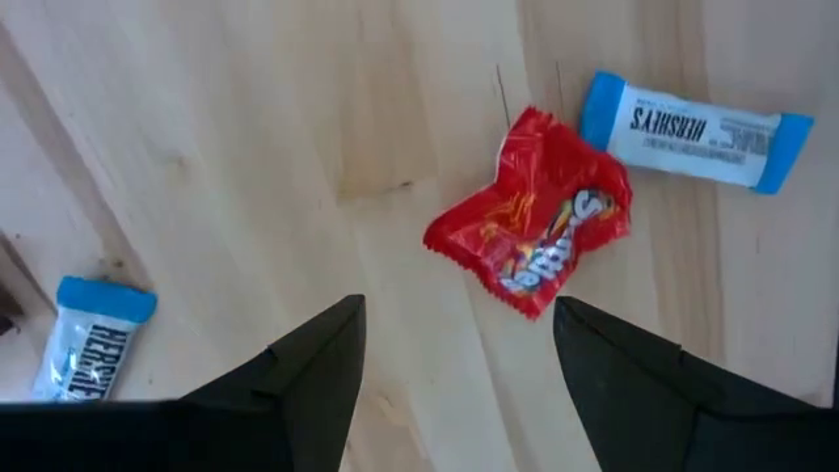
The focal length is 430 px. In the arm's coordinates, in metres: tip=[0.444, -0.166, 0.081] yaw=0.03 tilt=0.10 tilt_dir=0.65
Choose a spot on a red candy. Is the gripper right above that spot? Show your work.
Red candy: at (532, 236)
Going straight down, the gripper lands at: (434, 239)
Gap right in the image ≈ 0.038 m
Gap up in the image ≈ 0.003 m
Image right, in the arm's axes = (cos(yaw), sin(yaw)) = (cos(0.03), sin(0.03)) = (1.000, 0.030)
Image up, in the arm's axes = (-sin(yaw), cos(yaw)) = (-0.030, 1.000)
Move = gap right * image right + gap up * image up = 0.038 * (1.000, 0.030) + 0.003 * (-0.030, 1.000) = (0.038, 0.004) m
New position = tip + move = (0.444, -0.166) + (0.038, 0.004) = (0.482, -0.162) m
Length of the move = sqrt(0.038^2 + 0.004^2) = 0.038 m
Lined up (within 0.02 m)? 0.038 >= 0.02, so no
